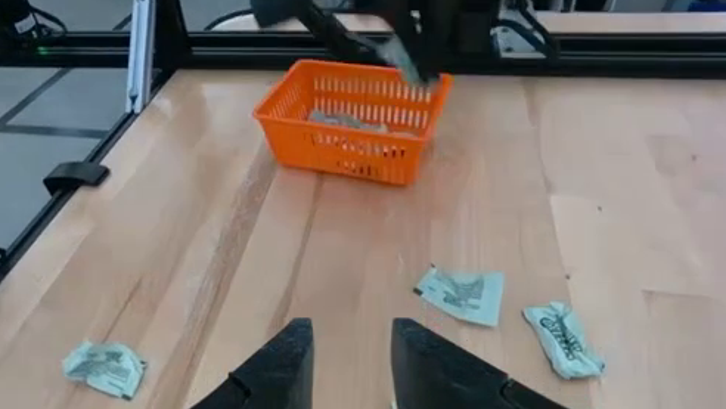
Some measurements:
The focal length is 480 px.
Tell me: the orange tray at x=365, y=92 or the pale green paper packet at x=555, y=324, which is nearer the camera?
the pale green paper packet

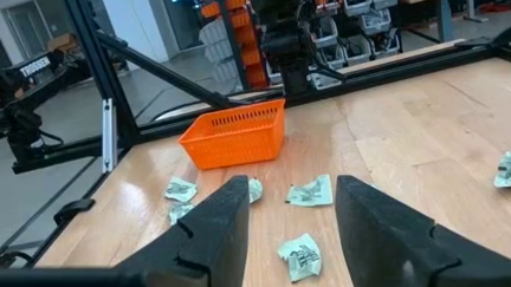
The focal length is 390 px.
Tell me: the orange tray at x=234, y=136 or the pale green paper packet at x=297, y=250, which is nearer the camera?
the pale green paper packet

